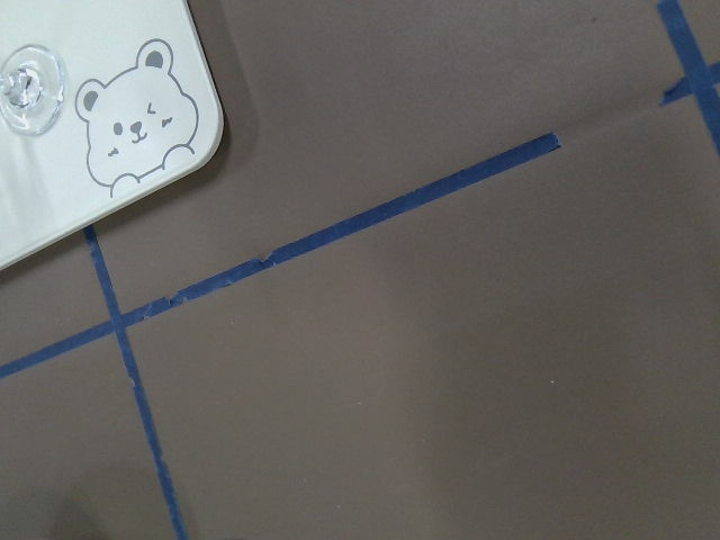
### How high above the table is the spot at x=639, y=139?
Its height is 0 millimetres.

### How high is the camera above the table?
It's 307 millimetres up.

